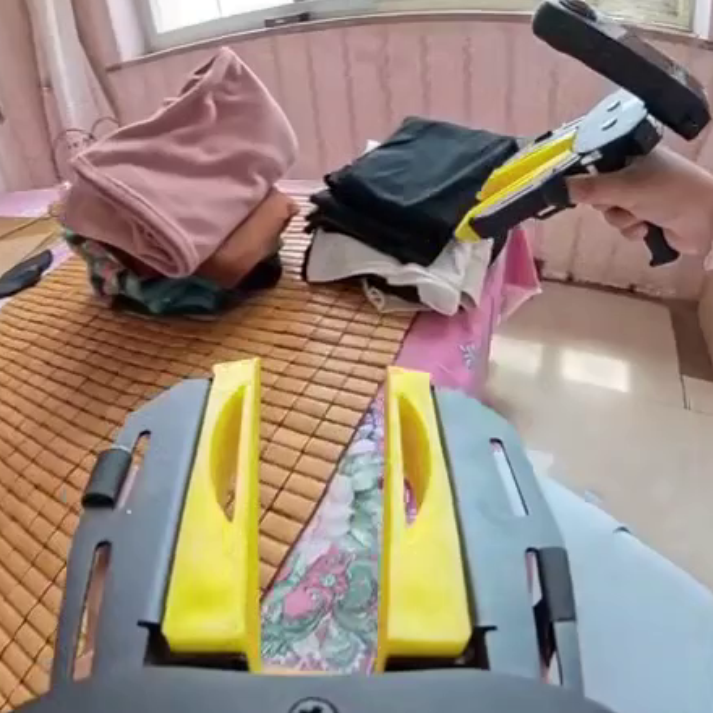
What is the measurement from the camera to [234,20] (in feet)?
5.36

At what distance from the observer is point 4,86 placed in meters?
1.56

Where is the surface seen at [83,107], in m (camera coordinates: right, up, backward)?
(-1.365, 1.269, -1.860)

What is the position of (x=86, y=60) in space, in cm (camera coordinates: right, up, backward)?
(-135.6, 152.2, -179.5)

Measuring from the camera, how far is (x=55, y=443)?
1.827 ft

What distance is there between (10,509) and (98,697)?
0.62 metres

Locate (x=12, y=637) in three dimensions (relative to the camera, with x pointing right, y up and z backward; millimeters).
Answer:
(-366, -303, -347)

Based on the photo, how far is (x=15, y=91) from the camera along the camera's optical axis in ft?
5.33

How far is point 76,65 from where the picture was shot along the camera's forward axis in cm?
175.2

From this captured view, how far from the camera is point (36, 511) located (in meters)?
0.47

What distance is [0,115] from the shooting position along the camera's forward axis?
1595 mm

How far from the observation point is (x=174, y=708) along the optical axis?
1.72 inches

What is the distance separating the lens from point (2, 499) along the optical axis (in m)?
0.48
